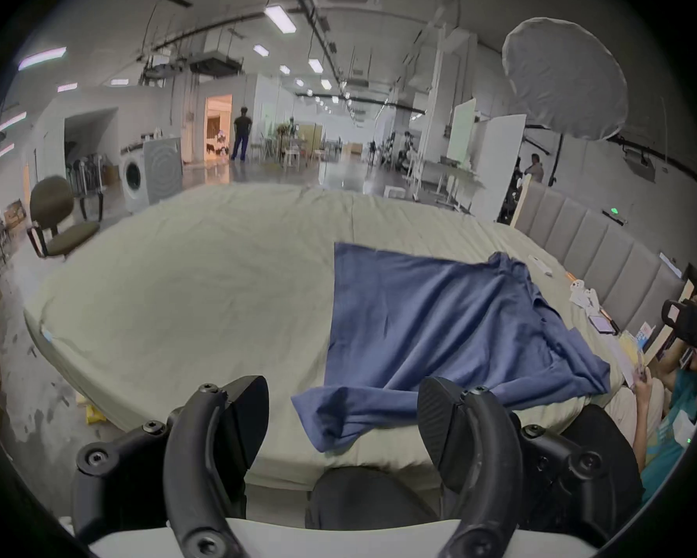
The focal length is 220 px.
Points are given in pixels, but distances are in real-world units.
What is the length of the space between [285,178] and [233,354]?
4104mm

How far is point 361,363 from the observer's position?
0.853ft

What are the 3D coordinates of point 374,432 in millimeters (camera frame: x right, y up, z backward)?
(28, -159, -194)

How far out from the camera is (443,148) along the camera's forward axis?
4858 mm

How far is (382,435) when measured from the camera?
193 millimetres

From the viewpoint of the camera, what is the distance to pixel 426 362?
26.7 cm

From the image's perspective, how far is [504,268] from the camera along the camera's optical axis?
0.547 m

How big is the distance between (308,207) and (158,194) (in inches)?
87.07

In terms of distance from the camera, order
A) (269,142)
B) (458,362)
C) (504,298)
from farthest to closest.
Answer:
(269,142)
(504,298)
(458,362)

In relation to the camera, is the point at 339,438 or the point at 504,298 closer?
the point at 339,438

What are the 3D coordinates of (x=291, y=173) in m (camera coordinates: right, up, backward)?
(-1.154, 2.173, -4.147)

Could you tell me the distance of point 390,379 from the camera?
243mm

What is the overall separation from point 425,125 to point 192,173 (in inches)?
237.31

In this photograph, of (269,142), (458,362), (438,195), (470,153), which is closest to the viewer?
(458,362)

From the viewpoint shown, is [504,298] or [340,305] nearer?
[340,305]

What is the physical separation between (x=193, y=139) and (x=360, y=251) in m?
7.929

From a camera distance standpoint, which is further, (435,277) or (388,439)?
(435,277)

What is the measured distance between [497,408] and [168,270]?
20.45 inches

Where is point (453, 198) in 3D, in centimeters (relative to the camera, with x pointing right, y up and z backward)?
(213.7, 162.3, -400.4)

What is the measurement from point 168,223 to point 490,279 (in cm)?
95.5

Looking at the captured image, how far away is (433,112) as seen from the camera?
14.477 ft

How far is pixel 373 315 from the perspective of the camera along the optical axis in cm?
33.6

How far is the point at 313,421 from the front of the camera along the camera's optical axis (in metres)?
0.184
